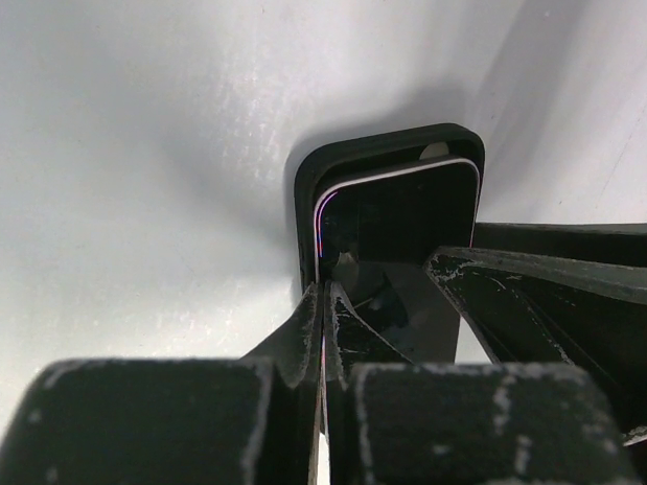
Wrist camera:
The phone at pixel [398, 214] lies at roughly 6.1 inches from the camera.
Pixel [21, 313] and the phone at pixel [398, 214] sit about 5.0 inches from each other.
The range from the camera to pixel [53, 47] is 3.7 inches.
